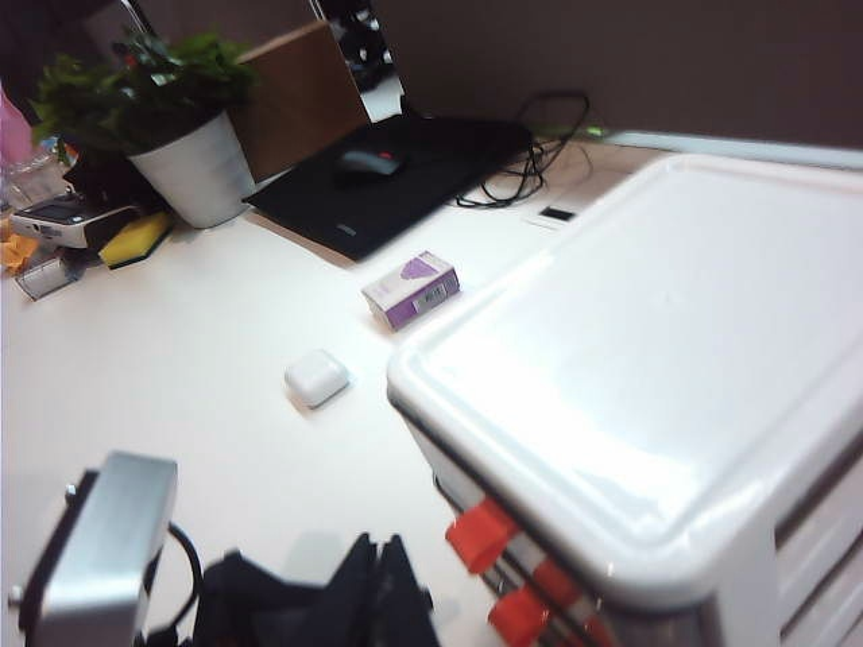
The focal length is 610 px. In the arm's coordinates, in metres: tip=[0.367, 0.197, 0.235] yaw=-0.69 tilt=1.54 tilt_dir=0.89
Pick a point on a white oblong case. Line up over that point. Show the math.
White oblong case: pixel (317, 378)
Going straight down, the gripper lands: below the image
Offset right in the image ≈ -0.153 m
Offset up in the image ≈ 0.317 m
Image right, in the arm's axes = (cos(yaw), sin(yaw)) = (cos(-0.69), sin(-0.69)) = (0.771, -0.637)
Image up, in the arm's axes = (-sin(yaw), cos(yaw)) = (0.637, 0.771)
Move = offset right × image right + offset up × image up = -0.153 × (0.771, -0.637) + 0.317 × (0.637, 0.771) = (0.084, 0.342) m
New position = tip + move = (0.367, 0.197) + (0.084, 0.342) = (0.451, 0.539) m
Length of the move = √(0.084² + 0.342²) = 0.352 m
Lined up to begin with (within 0.02 m)? 0.352 ≥ 0.02, so no
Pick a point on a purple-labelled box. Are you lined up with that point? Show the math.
Purple-labelled box: pixel (411, 291)
Going straight down, the gripper lands: below the image
Offset right in the image ≈ -0.074 m
Offset up in the image ≈ 0.390 m
Image right, in the arm's axes = (cos(yaw), sin(yaw)) = (cos(-0.69), sin(-0.69)) = (0.771, -0.637)
Image up, in the arm's axes = (-sin(yaw), cos(yaw)) = (0.637, 0.771)
Move = offset right × image right + offset up × image up = -0.074 × (0.771, -0.637) + 0.390 × (0.637, 0.771) = (0.191, 0.348) m
New position = tip + move = (0.367, 0.197) + (0.191, 0.348) = (0.558, 0.545) m
Length of the move = √(0.191² + 0.348²) = 0.397 m
Lined up (within 0.02 m)? 0.397 ≥ 0.02, so no
